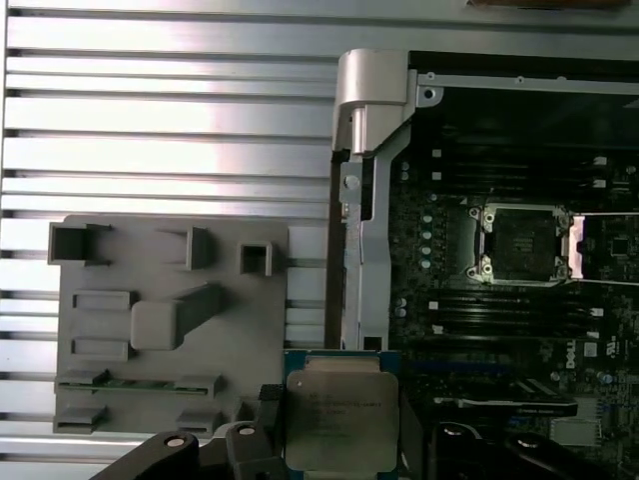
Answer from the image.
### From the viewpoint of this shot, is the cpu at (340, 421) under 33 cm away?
Yes.

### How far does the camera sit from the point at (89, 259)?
About 38.0 cm.

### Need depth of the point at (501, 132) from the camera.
About 33.3 cm.

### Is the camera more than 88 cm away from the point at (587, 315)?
No.

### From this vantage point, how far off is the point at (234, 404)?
About 37.9 cm.

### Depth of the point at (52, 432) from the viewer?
About 38.6 cm.

